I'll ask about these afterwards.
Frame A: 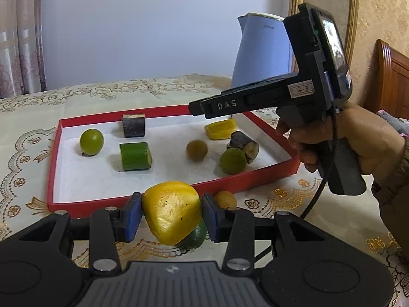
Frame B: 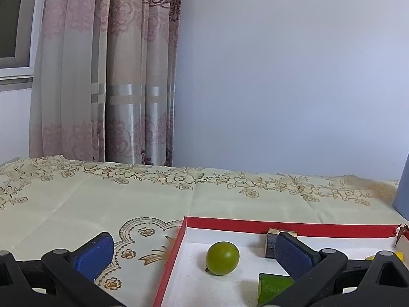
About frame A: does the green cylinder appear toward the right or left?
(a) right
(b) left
b
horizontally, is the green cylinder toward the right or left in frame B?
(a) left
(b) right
b
